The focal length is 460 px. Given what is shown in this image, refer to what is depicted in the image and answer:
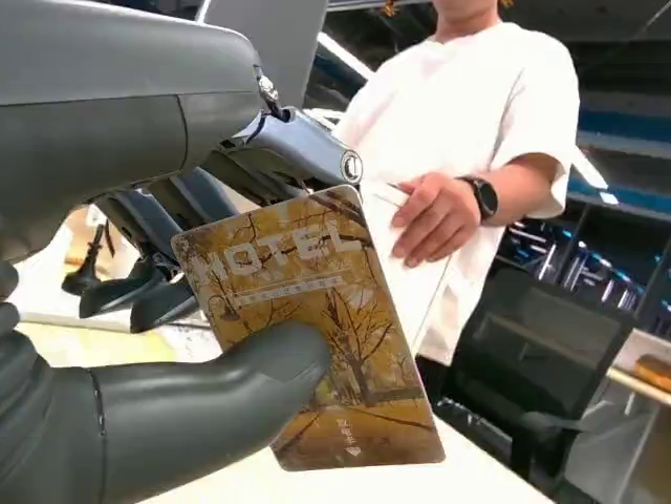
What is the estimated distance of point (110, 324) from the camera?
45.3 cm

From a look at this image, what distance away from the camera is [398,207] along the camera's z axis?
546 millimetres

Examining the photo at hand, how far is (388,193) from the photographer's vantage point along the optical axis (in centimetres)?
53.0

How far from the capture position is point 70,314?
0.430 metres

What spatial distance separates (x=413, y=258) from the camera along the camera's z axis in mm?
577

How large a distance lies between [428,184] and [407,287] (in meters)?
0.139

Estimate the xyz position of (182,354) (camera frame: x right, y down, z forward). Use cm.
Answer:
(-16.2, 10.8, 47.4)

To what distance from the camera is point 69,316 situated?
16.80 inches

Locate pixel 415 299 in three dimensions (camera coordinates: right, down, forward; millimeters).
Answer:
(108, 65, 620)

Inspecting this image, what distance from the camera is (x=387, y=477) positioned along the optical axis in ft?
1.361

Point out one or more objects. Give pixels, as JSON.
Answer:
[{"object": "gold card", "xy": [314, 314]}]

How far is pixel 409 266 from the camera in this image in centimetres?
58.5
